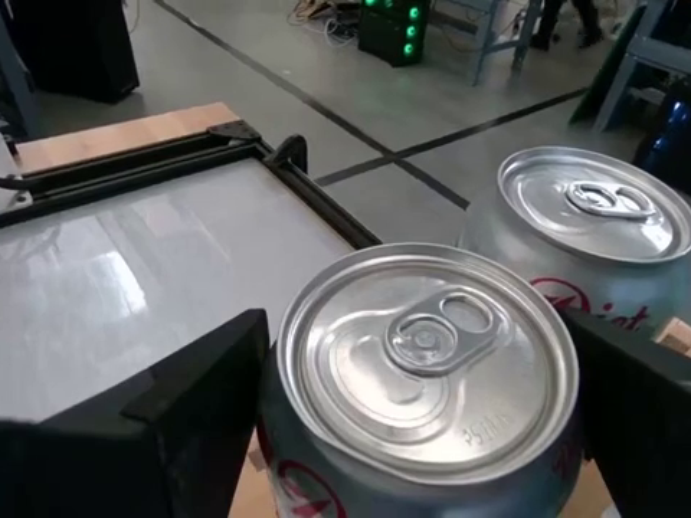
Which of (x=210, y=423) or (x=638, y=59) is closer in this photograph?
(x=210, y=423)

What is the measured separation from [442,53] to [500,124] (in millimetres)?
1015

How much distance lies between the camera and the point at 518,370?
0.086 m

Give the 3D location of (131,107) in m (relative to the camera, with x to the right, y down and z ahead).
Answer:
(-1.042, -0.743, 2.347)

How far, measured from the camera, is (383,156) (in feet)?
7.107

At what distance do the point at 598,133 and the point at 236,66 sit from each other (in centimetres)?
209.9

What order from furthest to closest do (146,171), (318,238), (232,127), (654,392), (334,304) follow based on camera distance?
1. (232,127)
2. (146,171)
3. (318,238)
4. (334,304)
5. (654,392)

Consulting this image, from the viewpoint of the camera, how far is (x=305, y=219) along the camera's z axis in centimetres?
57.3

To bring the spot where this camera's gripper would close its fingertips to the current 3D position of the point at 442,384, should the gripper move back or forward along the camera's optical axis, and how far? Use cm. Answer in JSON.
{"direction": "back", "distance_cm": 2.5}

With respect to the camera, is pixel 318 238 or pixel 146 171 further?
pixel 146 171

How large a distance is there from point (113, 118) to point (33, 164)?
1.884 m

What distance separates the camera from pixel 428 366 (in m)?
0.085

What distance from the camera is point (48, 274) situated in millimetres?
480

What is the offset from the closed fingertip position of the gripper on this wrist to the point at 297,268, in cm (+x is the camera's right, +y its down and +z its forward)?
(-6.8, -0.9, 40.1)

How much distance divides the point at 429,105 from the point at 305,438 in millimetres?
2716

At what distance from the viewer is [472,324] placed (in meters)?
0.092

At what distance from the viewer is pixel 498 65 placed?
124.27 inches

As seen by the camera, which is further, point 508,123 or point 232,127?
point 508,123

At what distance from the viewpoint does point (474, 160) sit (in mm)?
2193

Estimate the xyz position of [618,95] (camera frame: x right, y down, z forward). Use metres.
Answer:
(1.467, -0.880, 2.435)

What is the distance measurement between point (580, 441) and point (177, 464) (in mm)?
71

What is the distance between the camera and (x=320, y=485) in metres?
0.080

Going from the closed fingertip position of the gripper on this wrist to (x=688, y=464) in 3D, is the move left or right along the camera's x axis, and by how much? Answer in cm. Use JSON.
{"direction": "right", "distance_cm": 3.3}

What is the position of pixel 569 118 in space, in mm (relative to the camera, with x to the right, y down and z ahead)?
(1286, -807, 2623)

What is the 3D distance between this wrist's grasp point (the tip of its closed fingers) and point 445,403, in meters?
0.028

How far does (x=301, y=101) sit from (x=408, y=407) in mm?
2608

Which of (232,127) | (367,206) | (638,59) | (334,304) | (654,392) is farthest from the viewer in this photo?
(638,59)
